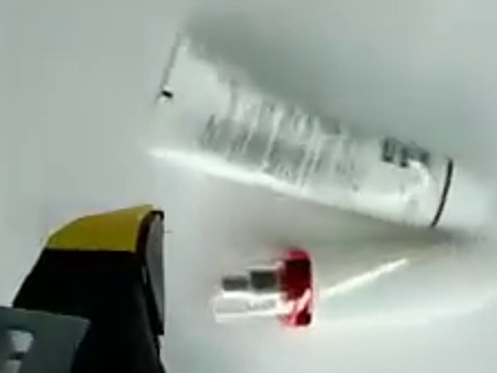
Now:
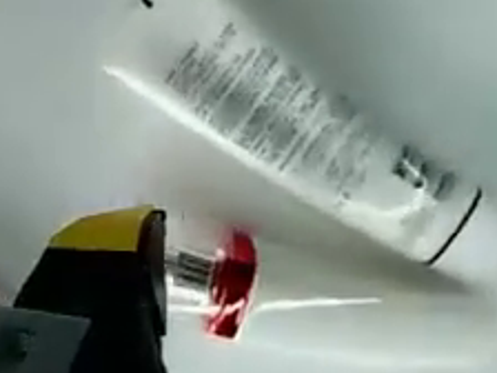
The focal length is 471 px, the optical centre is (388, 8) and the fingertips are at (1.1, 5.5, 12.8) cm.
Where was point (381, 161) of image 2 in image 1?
[371, 156]
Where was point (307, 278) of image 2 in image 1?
[350, 266]
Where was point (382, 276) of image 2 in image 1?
[406, 248]
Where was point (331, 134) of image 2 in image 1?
[330, 147]
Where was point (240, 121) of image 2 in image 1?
[262, 158]
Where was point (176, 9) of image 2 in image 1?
[190, 93]
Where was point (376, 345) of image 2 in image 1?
[414, 305]
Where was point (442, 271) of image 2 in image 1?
[446, 230]
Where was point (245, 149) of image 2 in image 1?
[272, 177]
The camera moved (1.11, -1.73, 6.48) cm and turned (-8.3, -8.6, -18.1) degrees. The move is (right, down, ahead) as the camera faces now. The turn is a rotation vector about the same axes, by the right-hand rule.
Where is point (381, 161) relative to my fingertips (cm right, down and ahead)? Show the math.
In image 1: (371, 156)
Lens distortion: small
Without the rotation = (371, 156) rotated by (8.3, 8.6, 18.1) degrees = (407, 84)
Parallax in y = 84 − 161 = -77 px
Pixels from centre = 84 − 8 = 76 px
Depth = (focal length × move down − pixels from centre × move ahead) / parallax = (471 × (-1.73) − 76 × 6.48) / (-77) = (-814.83 − 492.48) / (-77) = -1307.31 / (-77) = 17.0 cm
Right of the camera ≈ -0.3 cm
Down from the camera ≈ 5.7 cm
From the fingertips = (right, down, depth) − fingertips = (-0.3, 5.7, 17.0) − (1.1, 5.5, 12.8) = (-1.4, 0.2, 4.2) cm
Would the fingertips close on that exact spot? no
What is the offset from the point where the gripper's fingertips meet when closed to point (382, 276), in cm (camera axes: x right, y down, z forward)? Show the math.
In image 1: (406, 248)
Lens distortion: large, but it mostly cancels out here
Without the rotation = (406, 248) rotated by (8.3, 8.6, 18.1) degrees = (412, 174)
Parallax in y = 174 − 276 = -102 px
Pixels from centre = 174 − 8 = 166 px
Depth = (focal length × move down − pixels from centre × move ahead) / parallax = (471 × (-1.73) − 166 × 6.48) / (-102) = (-814.83 − 1075.68) / (-102) = -1890.51 / (-102) = 18.5 cm
Right of the camera ≈ -0.3 cm
Down from the camera ≈ 11.8 cm
From the fingertips = (right, down, depth) − fingertips = (-0.3, 11.8, 18.5) − (1.1, 5.5, 12.8) = (-1.4, 6.3, 5.7) cm
Would the fingertips close on that exact spot? no
